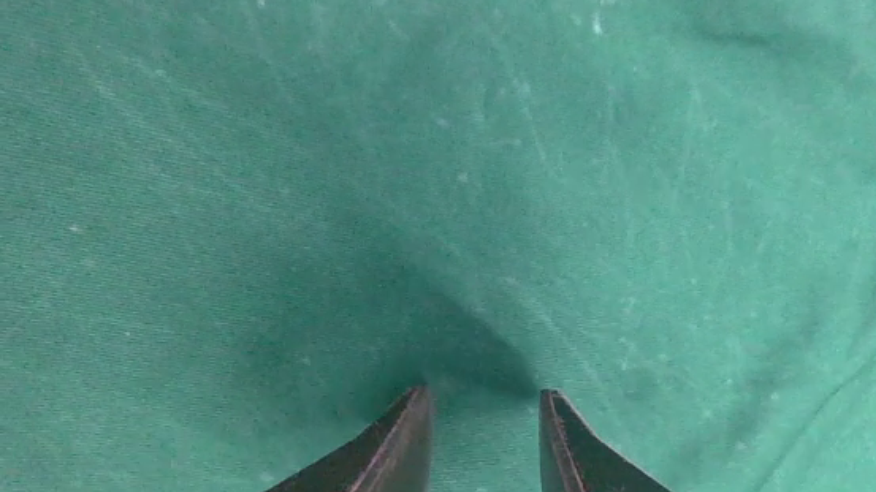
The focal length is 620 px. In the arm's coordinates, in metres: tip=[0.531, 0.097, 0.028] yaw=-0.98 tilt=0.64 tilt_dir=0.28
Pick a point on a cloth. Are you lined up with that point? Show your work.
Cloth: pixel (674, 182)
Where the gripper would land if lowered straight down: (481, 397)
Offset right in the picture ≈ 0.046 m
Offset up in the picture ≈ 0.051 m
Picture right, in the arm's axes = (cos(yaw), sin(yaw)) = (cos(-0.98), sin(-0.98)) = (0.557, -0.830)
Picture up, in the arm's axes = (-sin(yaw), cos(yaw)) = (0.830, 0.557)
Move = offset right * picture right + offset up * picture up = 0.046 * (0.557, -0.830) + 0.051 * (0.830, 0.557) = (0.068, -0.010) m
New position = tip + move = (0.531, 0.097) + (0.068, -0.010) = (0.599, 0.087) m
Length of the move = sqrt(0.068^2 + (-0.010)^2) = 0.069 m
Lined up (within 0.02 m)? 0.069 >= 0.02, so no
